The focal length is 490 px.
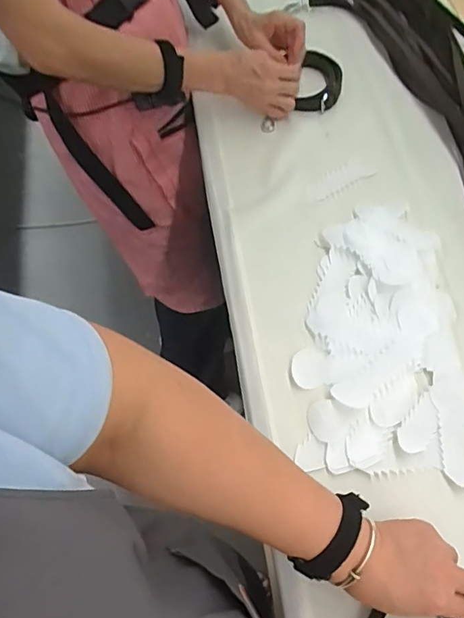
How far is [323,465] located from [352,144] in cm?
47.5

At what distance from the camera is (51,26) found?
65.0 centimetres

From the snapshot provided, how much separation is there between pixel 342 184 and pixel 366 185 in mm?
33

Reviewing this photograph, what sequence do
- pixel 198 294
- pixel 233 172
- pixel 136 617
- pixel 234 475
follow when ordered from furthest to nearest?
1. pixel 198 294
2. pixel 233 172
3. pixel 234 475
4. pixel 136 617

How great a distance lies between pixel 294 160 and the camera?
0.738 meters

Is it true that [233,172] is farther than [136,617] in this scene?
Yes

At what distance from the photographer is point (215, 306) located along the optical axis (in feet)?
3.545

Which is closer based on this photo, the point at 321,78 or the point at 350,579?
the point at 350,579

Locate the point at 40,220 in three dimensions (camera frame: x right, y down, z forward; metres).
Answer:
(-0.630, -0.276, 1.998)

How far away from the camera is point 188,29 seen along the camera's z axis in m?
0.928

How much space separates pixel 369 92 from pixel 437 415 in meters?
0.527

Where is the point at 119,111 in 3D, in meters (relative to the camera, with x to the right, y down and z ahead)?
(-0.140, -0.261, 0.796)

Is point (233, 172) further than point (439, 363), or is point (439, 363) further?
point (233, 172)

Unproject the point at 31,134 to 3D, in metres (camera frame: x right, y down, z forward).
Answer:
(-0.645, -0.565, 2.036)

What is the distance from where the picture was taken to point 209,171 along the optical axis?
0.769m

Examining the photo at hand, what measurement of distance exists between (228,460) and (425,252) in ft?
1.361

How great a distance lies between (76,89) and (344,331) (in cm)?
49.0

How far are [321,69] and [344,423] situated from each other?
0.591 metres

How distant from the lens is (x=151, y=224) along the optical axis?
0.928 metres

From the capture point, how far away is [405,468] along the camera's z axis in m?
0.460

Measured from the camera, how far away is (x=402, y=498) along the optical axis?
1.467 feet

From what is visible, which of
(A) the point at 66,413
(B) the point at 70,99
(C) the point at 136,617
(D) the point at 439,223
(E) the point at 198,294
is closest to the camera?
(C) the point at 136,617

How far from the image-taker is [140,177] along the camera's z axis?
2.862ft
